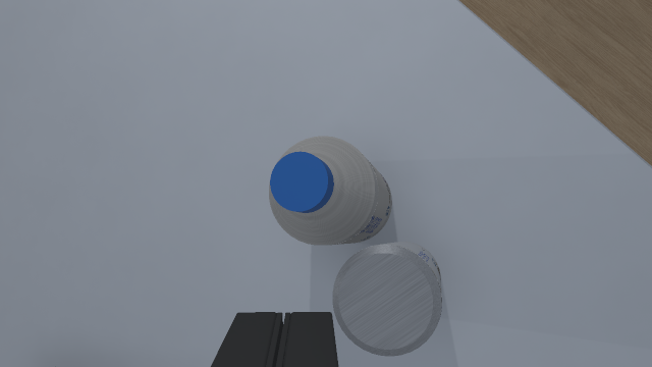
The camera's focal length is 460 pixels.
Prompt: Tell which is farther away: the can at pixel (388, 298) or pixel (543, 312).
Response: Pixel (543, 312)

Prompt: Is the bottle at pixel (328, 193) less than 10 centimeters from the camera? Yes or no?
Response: No

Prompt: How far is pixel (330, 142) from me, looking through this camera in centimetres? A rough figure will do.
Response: 26 centimeters

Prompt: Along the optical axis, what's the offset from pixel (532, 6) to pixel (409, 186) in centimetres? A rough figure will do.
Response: -63 centimeters

